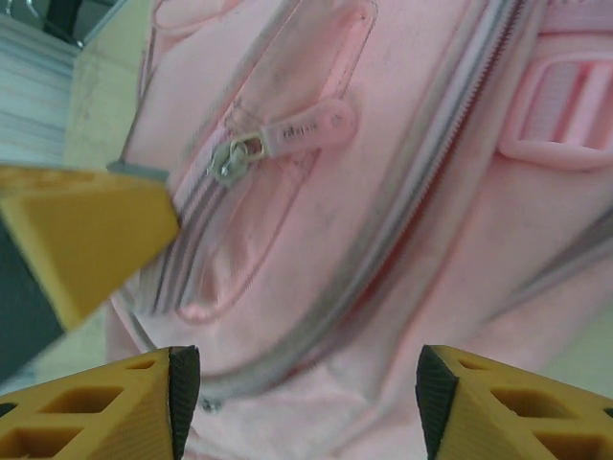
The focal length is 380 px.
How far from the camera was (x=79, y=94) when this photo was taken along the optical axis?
56.3 cm

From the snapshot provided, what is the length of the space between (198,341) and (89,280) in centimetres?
7.3

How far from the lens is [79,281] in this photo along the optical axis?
0.253 feet

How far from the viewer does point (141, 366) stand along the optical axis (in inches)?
3.12

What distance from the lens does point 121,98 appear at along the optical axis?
454mm

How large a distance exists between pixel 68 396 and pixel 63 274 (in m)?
0.023

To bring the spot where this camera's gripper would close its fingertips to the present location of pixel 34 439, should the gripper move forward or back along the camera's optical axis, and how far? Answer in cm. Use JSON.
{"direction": "back", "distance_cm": 3.4}

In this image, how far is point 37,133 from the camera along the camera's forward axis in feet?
1.887

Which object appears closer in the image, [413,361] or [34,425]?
[34,425]

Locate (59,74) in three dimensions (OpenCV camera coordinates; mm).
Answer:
(-402, -250, 598)

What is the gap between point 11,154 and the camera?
0.549 m

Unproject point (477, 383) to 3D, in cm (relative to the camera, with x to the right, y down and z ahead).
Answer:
(3.2, 3.0, 7.1)

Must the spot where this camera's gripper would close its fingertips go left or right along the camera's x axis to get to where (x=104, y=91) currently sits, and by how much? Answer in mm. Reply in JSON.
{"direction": "left", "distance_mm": 272}

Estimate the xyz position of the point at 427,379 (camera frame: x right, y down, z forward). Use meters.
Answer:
(0.028, 0.036, 0.089)

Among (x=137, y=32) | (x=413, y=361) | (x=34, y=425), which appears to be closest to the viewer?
(x=34, y=425)

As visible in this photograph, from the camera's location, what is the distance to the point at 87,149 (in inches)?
20.10

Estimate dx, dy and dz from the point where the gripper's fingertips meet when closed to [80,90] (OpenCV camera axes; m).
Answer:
(-0.345, -0.245, 0.467)

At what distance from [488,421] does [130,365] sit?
0.069 meters

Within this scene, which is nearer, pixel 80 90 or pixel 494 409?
pixel 494 409

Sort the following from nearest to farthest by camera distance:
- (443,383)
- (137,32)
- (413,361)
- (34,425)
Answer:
(34,425)
(443,383)
(413,361)
(137,32)

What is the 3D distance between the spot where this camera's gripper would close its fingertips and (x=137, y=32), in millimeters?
495

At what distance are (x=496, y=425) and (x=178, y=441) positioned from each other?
66 mm

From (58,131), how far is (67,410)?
2.177 feet

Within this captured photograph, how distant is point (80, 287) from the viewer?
7.7 centimetres

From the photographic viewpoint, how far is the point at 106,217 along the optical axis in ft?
0.285

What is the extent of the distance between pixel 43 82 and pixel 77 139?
0.133 m

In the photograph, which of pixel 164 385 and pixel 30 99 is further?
pixel 30 99
